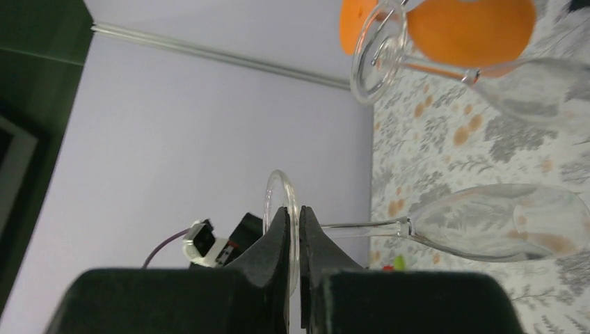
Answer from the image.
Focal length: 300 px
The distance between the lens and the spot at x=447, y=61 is three hundred two millimetres.
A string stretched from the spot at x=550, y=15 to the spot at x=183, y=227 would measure nine hundred twenty-nine millimetres.
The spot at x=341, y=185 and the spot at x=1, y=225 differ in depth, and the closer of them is the spot at x=341, y=185.
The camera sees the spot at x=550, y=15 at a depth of four hundred fifty-two millimetres.
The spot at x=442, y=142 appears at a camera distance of six hundred forty-eight millimetres.
